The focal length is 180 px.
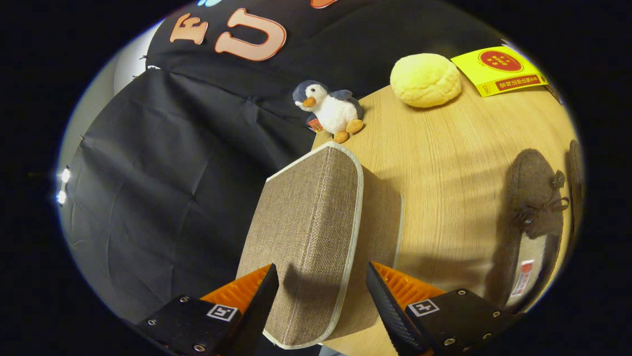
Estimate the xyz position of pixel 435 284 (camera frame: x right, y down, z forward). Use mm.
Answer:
(164, 163, 166)

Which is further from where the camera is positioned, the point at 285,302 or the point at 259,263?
the point at 259,263

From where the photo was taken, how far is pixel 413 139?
0.333 m

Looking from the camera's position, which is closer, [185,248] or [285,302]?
[285,302]

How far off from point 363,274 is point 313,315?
85mm

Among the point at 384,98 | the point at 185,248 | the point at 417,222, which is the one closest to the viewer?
the point at 417,222

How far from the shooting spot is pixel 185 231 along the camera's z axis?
610mm

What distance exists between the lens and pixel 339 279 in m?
0.149

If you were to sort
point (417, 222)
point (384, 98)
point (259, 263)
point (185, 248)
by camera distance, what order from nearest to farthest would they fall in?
1. point (259, 263)
2. point (417, 222)
3. point (384, 98)
4. point (185, 248)

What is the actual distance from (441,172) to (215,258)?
0.864 meters

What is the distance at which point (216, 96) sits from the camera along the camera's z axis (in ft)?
2.621

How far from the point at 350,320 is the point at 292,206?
0.178 meters

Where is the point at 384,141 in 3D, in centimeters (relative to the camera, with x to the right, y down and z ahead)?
(15.9, -10.0, 40.0)

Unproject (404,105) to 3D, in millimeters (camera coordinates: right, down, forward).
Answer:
(228, -222, 402)

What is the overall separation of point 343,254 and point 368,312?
0.409 ft

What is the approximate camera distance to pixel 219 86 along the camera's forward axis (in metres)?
0.792

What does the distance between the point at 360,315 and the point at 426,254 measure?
0.448ft

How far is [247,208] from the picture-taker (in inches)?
31.31

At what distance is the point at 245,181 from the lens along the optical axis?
835mm

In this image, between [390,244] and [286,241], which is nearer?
[286,241]

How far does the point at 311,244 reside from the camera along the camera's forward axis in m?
0.152

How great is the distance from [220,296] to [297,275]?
0.078m

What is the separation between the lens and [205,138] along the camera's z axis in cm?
77.0
